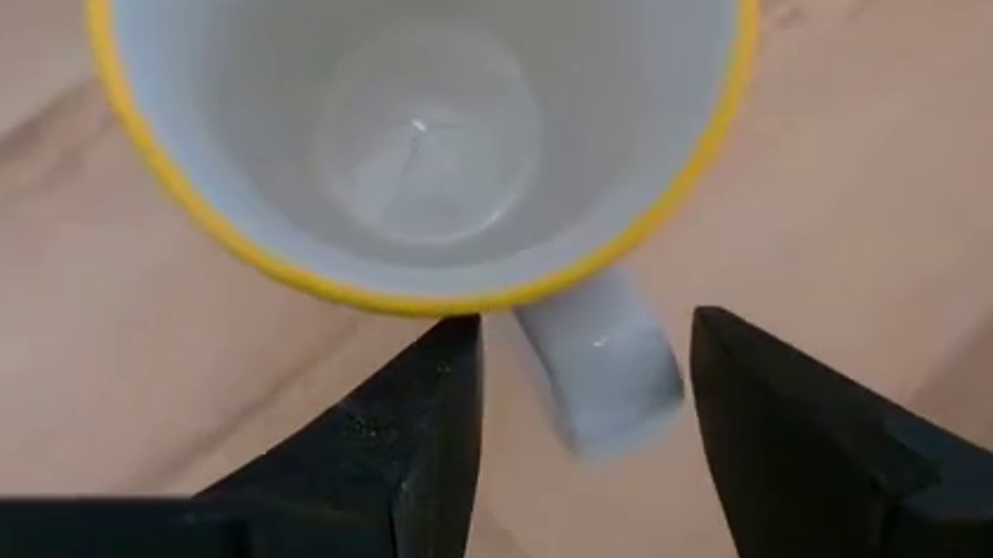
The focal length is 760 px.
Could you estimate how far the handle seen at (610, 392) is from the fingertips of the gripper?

I'd put it at 9 mm.

